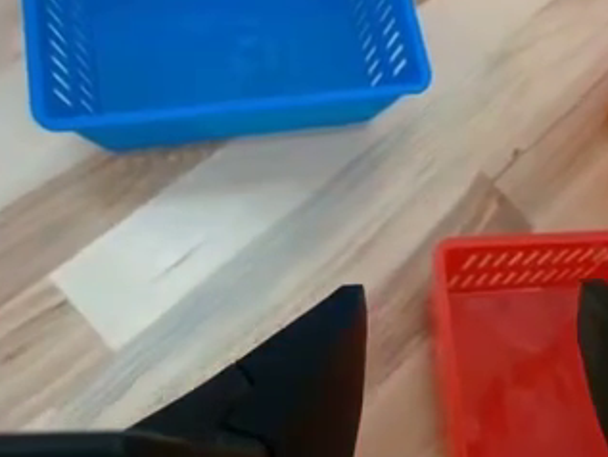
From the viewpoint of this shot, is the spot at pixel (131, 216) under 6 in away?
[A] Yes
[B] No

B

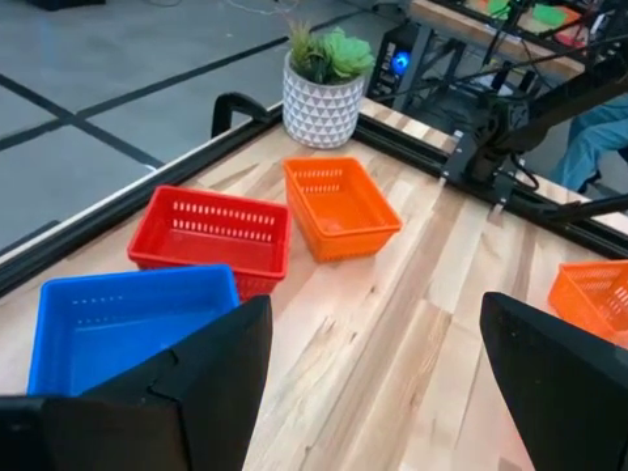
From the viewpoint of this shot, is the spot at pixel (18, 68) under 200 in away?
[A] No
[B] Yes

B

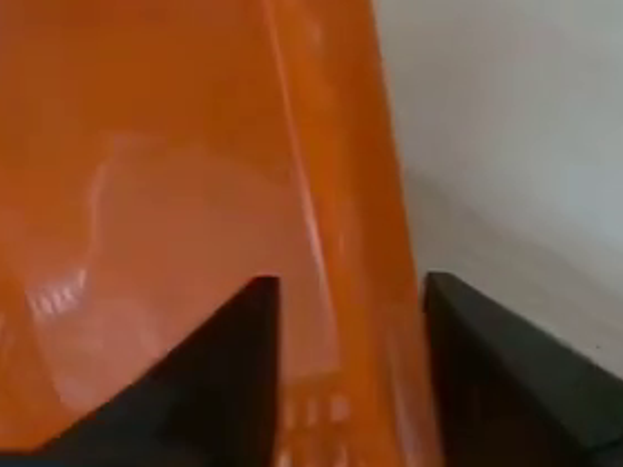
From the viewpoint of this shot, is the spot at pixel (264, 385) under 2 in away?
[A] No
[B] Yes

A

